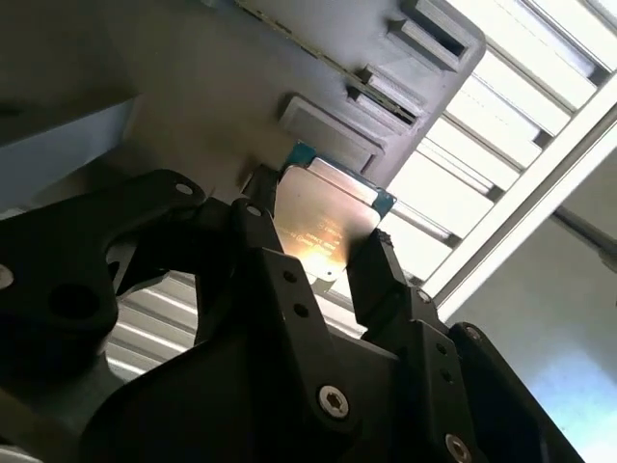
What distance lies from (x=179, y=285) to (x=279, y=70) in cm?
15.7

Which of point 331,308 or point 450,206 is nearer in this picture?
point 450,206

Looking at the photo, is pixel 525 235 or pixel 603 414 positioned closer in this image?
pixel 525 235

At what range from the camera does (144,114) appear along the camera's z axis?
0.204 meters

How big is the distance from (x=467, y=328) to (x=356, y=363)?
0.161 feet

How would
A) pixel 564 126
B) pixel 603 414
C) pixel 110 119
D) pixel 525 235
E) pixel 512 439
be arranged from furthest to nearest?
pixel 603 414, pixel 525 235, pixel 564 126, pixel 110 119, pixel 512 439

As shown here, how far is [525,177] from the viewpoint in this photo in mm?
233

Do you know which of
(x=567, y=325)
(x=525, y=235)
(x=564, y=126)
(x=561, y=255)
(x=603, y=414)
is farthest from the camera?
(x=603, y=414)

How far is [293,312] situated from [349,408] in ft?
0.071

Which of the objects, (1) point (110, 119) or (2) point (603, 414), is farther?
(2) point (603, 414)

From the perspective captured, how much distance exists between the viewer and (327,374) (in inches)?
2.61

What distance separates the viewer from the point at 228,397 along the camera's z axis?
0.065 meters

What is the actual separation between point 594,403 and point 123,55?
2.098 meters

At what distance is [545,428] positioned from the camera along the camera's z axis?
84mm

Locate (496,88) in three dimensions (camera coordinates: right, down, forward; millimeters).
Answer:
(104, -79, 209)

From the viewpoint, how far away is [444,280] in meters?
0.268

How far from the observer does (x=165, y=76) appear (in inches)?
7.69

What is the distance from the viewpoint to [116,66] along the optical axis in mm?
193

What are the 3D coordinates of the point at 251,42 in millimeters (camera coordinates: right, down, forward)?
(-28, -94, 189)

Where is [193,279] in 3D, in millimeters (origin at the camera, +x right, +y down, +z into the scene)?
(-79, 34, 264)

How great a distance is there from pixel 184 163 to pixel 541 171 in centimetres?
21.4

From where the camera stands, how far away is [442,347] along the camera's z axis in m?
0.093

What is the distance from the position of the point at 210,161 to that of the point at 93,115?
2.73 inches
